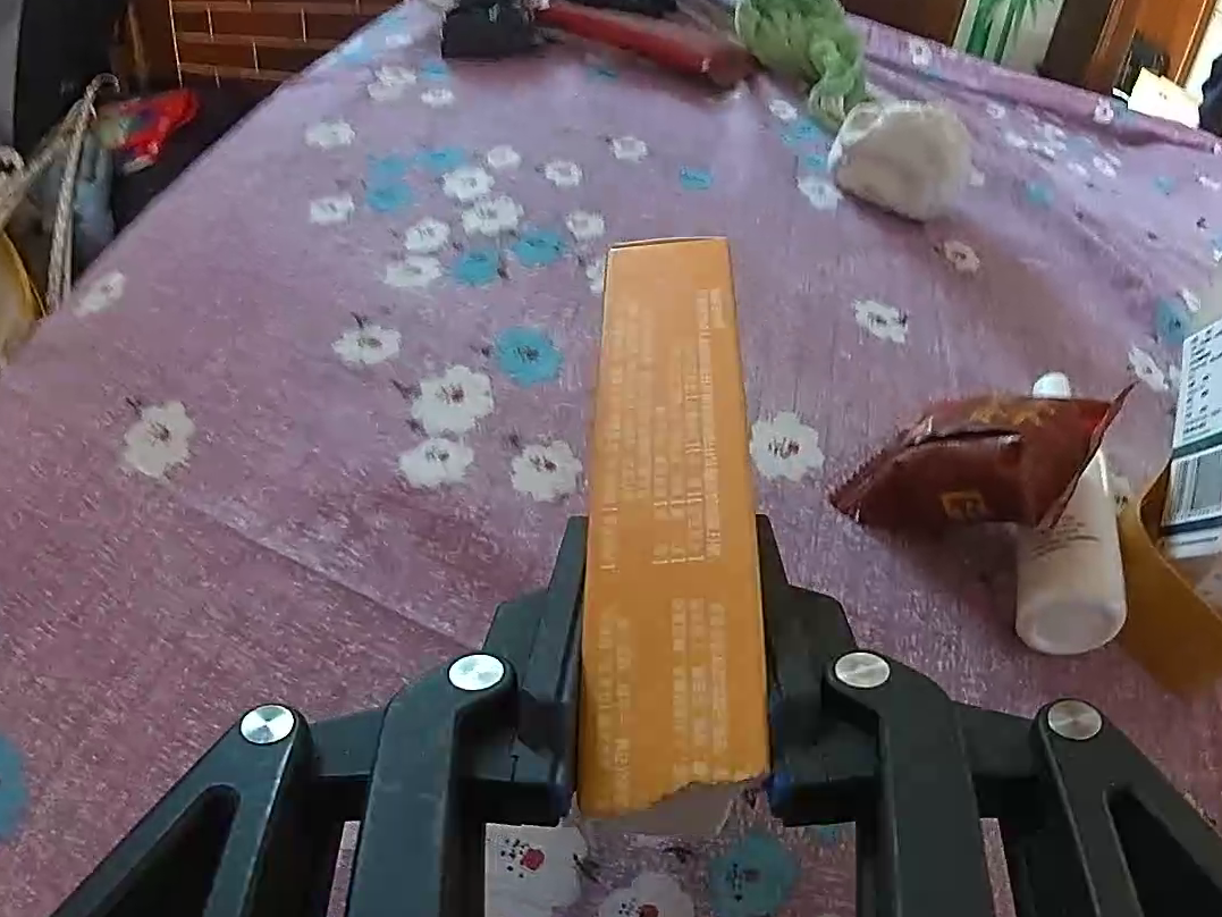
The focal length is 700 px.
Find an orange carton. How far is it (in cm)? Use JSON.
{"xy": [671, 649], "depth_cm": 8.2}
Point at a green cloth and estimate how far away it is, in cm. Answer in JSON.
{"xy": [790, 18], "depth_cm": 42.3}
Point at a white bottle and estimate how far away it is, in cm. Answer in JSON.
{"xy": [1068, 582], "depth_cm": 14.3}
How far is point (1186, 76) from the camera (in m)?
3.410
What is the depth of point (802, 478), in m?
0.193
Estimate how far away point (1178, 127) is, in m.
0.557
